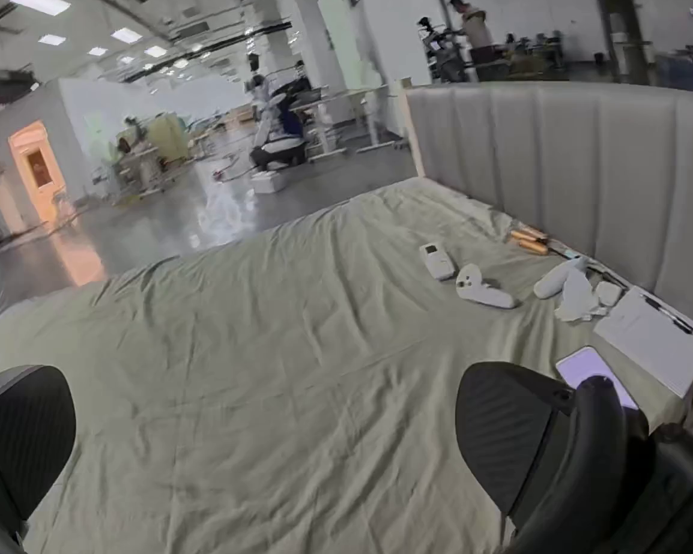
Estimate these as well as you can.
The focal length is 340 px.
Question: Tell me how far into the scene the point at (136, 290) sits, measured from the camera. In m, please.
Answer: 0.983 m

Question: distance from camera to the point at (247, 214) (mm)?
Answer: 2944 mm

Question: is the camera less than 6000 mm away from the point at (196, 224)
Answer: Yep

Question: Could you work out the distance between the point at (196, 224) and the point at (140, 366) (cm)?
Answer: 272.6 cm

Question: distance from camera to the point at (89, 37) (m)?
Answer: 4.634 m

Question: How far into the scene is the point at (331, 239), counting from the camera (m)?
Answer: 1.023 m

